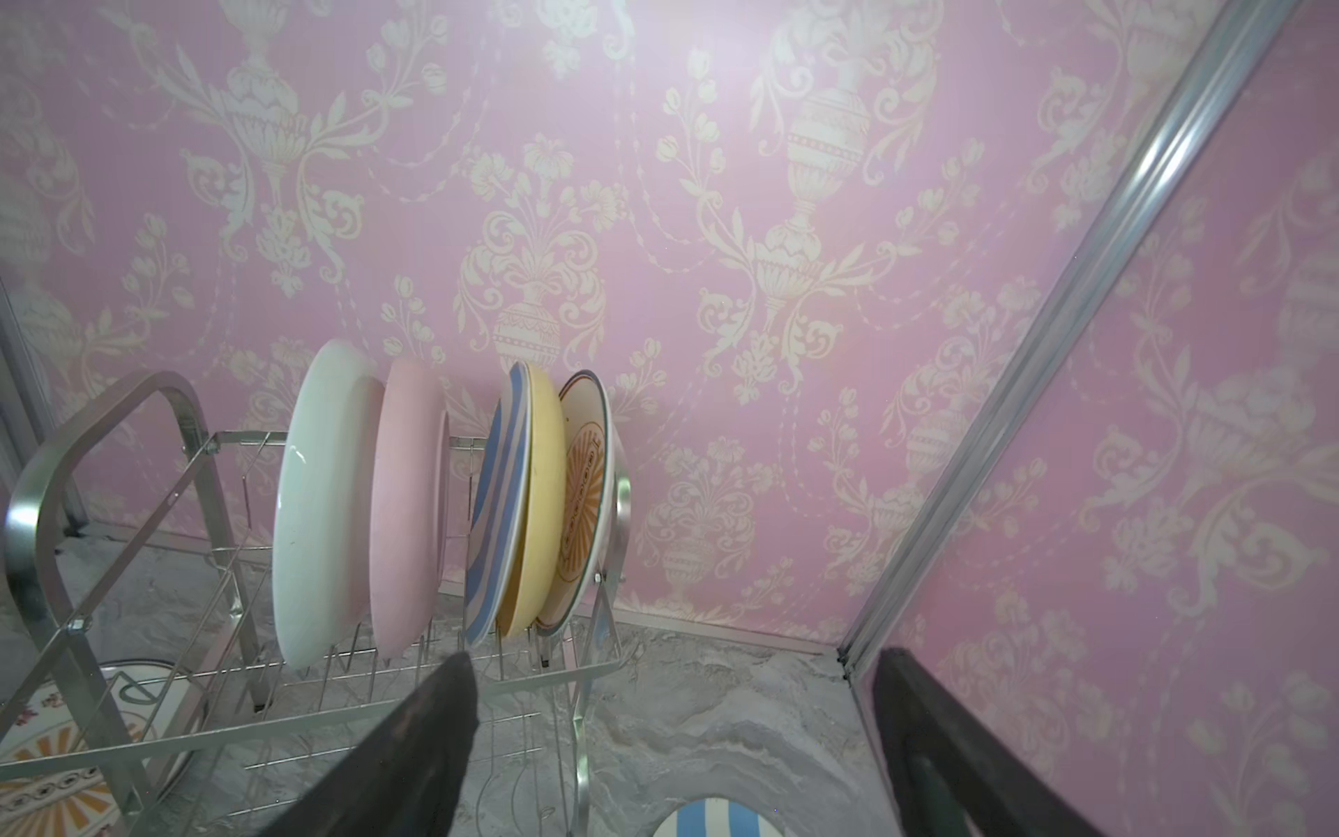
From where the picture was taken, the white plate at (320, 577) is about 25.4 centimeters away.
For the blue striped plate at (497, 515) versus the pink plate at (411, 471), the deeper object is the blue striped plate.
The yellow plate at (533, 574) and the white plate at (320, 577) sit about 11.2 centimeters from each other.
